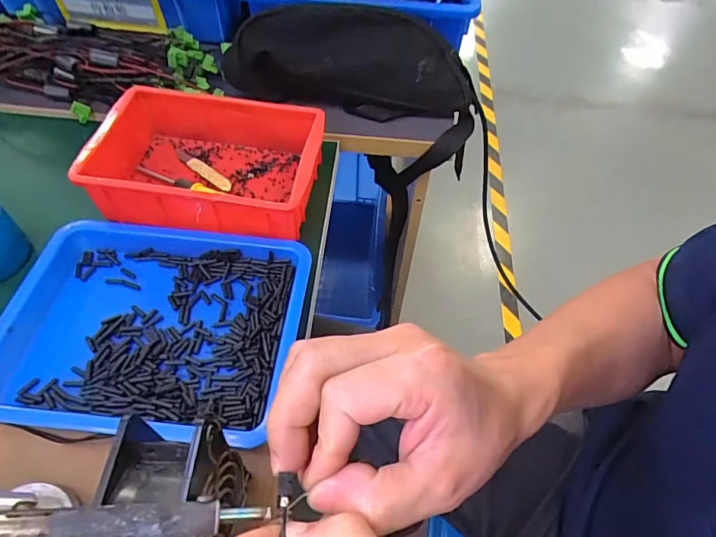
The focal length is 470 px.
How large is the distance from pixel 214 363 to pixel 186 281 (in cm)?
8.5

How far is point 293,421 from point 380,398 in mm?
40

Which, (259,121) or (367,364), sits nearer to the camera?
(367,364)

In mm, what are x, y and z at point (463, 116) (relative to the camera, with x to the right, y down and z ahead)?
(122, -174, 537)

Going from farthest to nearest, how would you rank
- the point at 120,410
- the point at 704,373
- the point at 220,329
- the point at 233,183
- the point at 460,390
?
the point at 233,183
the point at 220,329
the point at 120,410
the point at 704,373
the point at 460,390

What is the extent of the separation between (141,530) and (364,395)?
3.78 inches

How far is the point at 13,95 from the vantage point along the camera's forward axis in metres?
0.55

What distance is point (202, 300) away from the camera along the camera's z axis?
0.39 metres

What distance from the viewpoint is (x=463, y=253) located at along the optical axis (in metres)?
1.54

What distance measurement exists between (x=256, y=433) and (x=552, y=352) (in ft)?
0.65

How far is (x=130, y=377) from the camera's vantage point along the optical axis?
346 millimetres

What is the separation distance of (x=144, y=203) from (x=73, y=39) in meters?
0.27

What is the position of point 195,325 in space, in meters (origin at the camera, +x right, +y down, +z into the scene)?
(-0.129, 0.046, 0.377)

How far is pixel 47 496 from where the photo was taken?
11.42 inches

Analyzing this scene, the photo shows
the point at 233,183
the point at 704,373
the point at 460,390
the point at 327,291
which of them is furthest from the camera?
the point at 327,291

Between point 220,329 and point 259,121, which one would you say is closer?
point 220,329

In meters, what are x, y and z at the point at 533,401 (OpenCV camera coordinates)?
(0.096, 0.073, 0.254)

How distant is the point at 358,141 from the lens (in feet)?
1.72

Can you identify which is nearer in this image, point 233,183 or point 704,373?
point 704,373

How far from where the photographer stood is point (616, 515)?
325mm

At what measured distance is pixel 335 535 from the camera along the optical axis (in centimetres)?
17.6

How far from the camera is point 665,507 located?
0.27m

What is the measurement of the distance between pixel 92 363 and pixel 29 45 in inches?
15.48
